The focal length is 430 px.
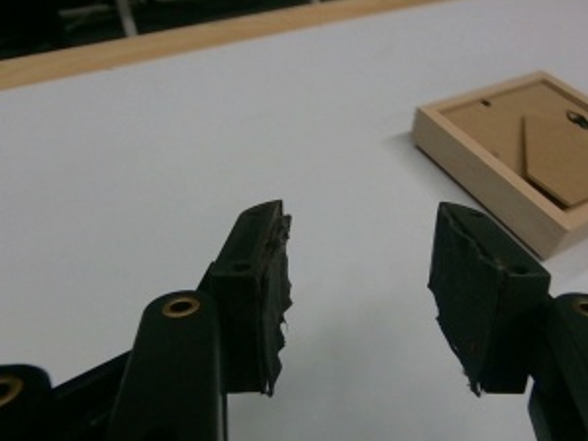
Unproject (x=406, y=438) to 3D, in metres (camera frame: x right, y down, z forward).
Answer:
(0.045, 0.086, 0.165)

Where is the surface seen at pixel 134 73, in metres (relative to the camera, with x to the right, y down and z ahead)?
(-0.130, -0.121, 0.358)

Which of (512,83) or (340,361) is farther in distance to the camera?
(512,83)

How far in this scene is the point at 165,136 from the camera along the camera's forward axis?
299mm

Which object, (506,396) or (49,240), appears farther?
(49,240)

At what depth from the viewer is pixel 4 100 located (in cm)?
32.9

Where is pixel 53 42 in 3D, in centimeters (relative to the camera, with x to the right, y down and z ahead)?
(-83.3, -62.1, 153.3)

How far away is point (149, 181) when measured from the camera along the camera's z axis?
268 millimetres

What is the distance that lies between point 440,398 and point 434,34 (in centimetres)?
36.3

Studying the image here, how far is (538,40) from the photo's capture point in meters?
0.412

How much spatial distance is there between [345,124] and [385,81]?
73mm

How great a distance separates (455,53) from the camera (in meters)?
0.388

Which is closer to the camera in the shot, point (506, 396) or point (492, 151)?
point (506, 396)

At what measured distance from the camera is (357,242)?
23.4 cm

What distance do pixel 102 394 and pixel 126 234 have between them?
0.602ft

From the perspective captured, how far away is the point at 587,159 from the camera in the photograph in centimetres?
23.4

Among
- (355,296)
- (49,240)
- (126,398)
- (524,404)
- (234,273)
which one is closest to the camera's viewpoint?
(126,398)

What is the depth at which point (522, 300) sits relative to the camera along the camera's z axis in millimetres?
72

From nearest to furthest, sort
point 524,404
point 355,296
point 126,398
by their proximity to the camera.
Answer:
point 126,398
point 524,404
point 355,296

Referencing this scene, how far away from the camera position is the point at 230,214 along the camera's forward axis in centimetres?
24.9

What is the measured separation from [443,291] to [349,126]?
0.750 feet

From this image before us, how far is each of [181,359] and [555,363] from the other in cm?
5.9

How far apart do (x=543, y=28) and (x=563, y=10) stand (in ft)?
0.221
